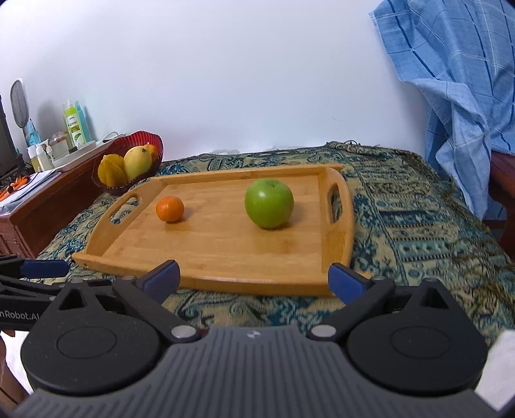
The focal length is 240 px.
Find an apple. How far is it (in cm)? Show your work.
Position in the image: (269, 203)
Endpoints: (269, 178), (269, 229)
Size in the image = 229 − 178 = 51 px
True size ≈ 6.0 cm
Distance = focal length × true size ÷ size in the image = 240 × 6.0 ÷ 51 = 28.2 cm
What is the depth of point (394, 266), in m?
0.21
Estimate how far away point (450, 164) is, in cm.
40.2
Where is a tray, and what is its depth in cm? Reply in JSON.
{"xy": [206, 280], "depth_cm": 21.4}
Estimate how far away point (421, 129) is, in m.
0.57
